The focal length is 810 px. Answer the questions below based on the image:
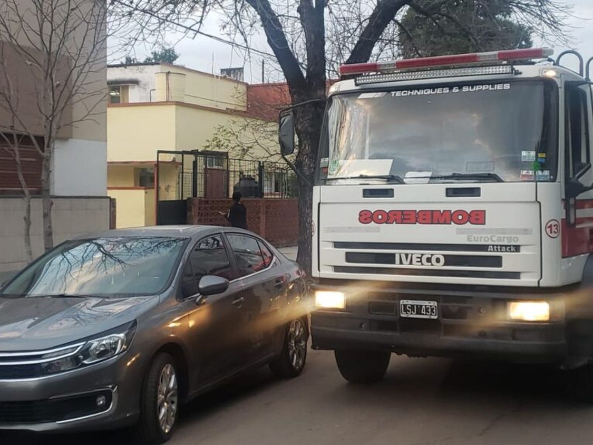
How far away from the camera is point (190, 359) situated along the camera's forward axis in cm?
630

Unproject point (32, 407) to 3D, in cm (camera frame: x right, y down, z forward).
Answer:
(-175, 123, 530)

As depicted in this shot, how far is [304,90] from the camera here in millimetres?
13377

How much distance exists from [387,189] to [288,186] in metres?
17.8

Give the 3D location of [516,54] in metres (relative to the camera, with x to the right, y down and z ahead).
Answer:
(1.77, -1.35, 6.53)

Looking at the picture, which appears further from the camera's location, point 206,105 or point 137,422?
point 206,105

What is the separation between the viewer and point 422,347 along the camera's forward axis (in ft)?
21.1

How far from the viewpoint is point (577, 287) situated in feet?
21.4

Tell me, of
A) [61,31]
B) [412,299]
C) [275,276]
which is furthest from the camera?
[61,31]

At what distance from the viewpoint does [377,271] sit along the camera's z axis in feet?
21.9

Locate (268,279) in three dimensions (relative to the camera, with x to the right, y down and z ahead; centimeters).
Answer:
(-28, 56, 787)

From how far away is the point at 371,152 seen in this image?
686 centimetres

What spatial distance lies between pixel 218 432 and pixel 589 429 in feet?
9.45

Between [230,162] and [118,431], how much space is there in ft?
57.9

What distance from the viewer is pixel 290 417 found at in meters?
6.71

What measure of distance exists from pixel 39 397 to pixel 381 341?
2724 mm

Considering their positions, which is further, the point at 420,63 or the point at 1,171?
the point at 1,171

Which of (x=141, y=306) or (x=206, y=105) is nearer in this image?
(x=141, y=306)

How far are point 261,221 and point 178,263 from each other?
15.5 m

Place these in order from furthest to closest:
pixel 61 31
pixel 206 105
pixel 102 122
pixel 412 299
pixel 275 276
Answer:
pixel 206 105, pixel 102 122, pixel 61 31, pixel 275 276, pixel 412 299

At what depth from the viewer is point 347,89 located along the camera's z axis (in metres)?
7.14

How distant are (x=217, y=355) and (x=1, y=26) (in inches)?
359

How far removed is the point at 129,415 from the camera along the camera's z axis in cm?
558
